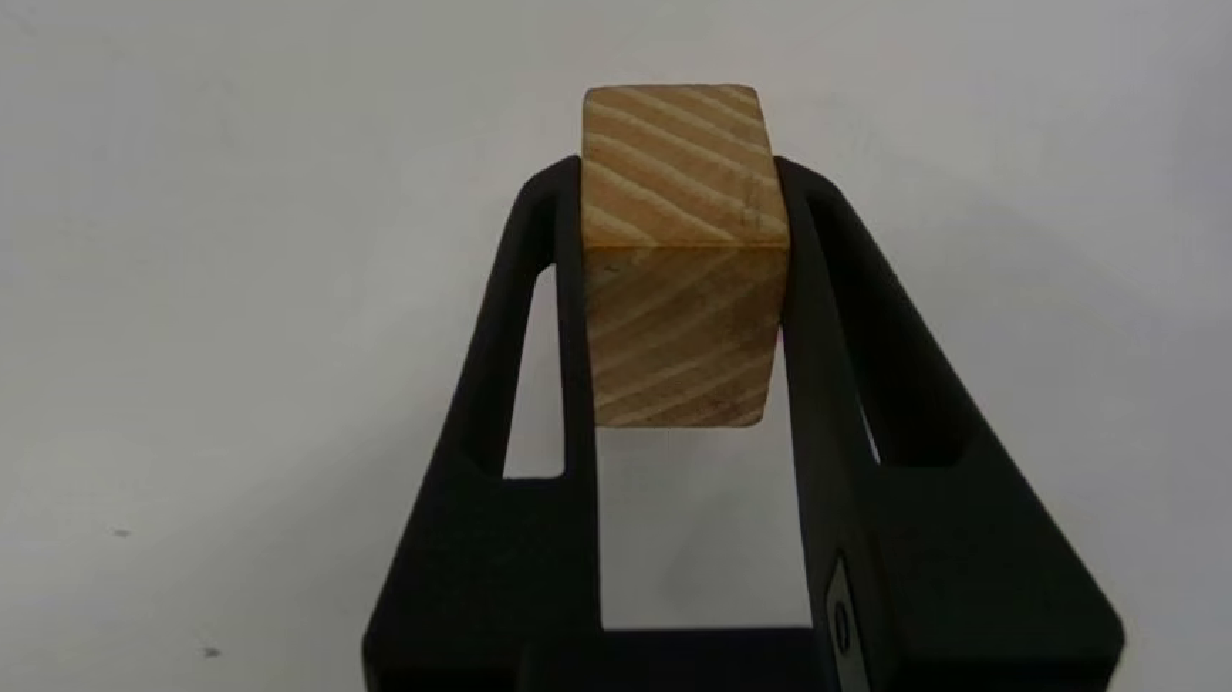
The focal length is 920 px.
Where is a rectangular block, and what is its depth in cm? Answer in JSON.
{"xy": [685, 252], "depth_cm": 11.1}
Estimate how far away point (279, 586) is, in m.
0.152
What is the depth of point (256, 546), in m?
0.153
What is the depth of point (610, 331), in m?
0.118
